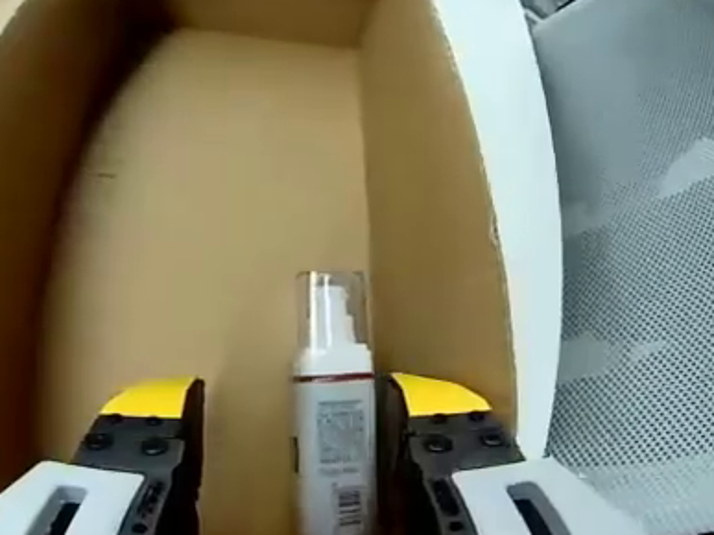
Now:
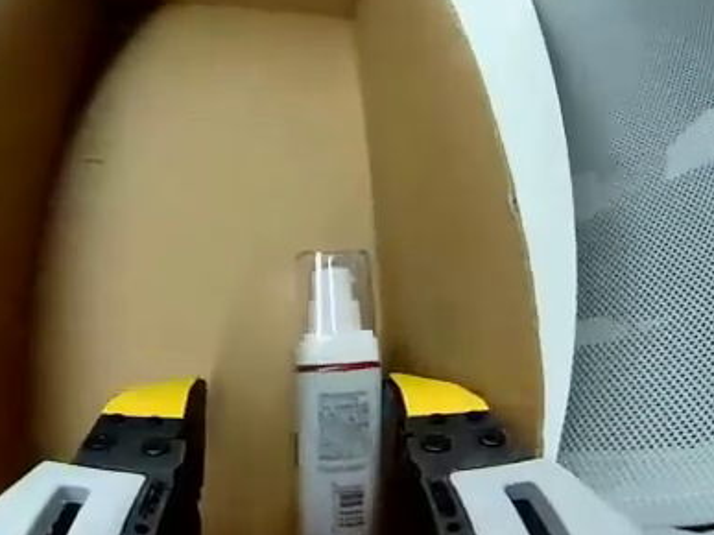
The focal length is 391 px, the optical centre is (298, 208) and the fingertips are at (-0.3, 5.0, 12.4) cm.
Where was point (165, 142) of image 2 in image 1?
[174, 162]
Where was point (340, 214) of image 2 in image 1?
[337, 237]
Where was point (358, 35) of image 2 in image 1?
[362, 68]
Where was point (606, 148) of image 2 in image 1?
[597, 177]
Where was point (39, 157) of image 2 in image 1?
[55, 168]
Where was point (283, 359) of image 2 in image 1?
[282, 369]
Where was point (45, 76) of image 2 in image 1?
[65, 92]
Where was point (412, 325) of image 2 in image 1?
[398, 338]
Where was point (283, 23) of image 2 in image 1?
[292, 51]
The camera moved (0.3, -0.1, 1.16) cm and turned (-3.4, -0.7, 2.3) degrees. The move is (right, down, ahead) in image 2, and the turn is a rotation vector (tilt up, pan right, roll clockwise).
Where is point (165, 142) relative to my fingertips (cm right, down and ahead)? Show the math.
In image 1: (174, 162)
Lens distortion: too large to triangulate
Depth by eye ~ 16.9 cm
Right of the camera ~ -6.1 cm
Down from the camera ~ -3.0 cm
Offset = (right, down, depth) - fingertips = (-6.1, -3.0, 16.9) - (-0.3, 5.0, 12.4) = (-5.8, -8.0, 4.5) cm
Between the fingers? no
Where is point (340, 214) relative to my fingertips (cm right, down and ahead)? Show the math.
In image 1: (337, 237)
Lens distortion: small
With the camera's turn undone = (337, 237) rotated by (3.4, 0.7, -2.3) degrees = (342, 212)
Shift in x = 342 - 340 = 2 px, too small to triangulate
Depth by eye ~ 17.0 cm
Right of the camera = (x - centre x) * depth / focal length = (340 - 298) * 17.0 / 391 = 1.8 cm
Down from the camera = (y - centre y) * depth / focal length = (214 - 208) * 17.0 / 391 = 0.3 cm
Offset = (right, down, depth) - fingertips = (1.8, 0.3, 17.0) - (-0.3, 5.0, 12.4) = (2.1, -4.7, 4.6) cm
Between the fingers? no
